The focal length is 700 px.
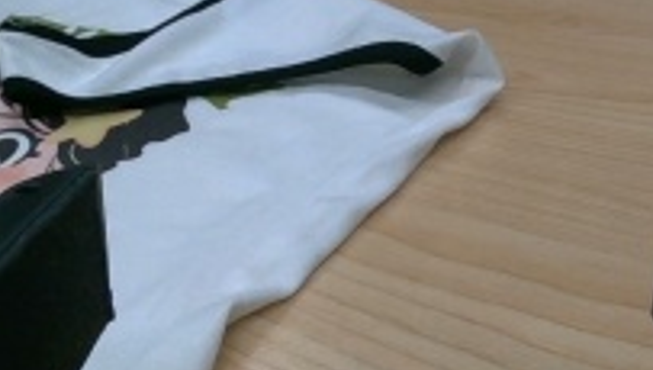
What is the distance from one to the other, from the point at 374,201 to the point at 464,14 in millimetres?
155

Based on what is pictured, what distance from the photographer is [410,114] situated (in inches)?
9.86

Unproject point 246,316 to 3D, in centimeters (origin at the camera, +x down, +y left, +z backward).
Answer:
(3.4, 2.1, -18.1)

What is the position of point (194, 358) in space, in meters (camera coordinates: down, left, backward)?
(0.040, 0.030, -0.162)

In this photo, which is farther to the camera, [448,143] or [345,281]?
[448,143]

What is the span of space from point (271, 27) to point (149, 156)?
98mm

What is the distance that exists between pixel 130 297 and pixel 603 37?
22.6cm

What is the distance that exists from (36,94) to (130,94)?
0.112 feet

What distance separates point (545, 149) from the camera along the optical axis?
23.4cm

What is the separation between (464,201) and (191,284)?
86mm

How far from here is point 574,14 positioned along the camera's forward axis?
0.32 metres

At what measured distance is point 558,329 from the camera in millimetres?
171

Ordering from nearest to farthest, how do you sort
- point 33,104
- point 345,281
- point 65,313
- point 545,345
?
point 65,313, point 545,345, point 345,281, point 33,104

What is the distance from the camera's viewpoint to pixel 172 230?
0.21 metres

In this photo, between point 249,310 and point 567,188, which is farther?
point 567,188

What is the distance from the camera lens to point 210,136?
24.8 cm

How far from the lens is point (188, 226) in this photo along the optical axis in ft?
0.68

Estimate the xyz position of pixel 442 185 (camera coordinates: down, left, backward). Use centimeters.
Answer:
(0.0, -3.6, -22.2)

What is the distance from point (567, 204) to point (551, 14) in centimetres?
14.5

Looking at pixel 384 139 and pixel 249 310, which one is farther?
pixel 384 139

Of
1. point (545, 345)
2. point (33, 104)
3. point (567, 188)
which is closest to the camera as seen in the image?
point (545, 345)

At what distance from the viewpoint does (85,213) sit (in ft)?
0.31

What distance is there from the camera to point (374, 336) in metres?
0.17
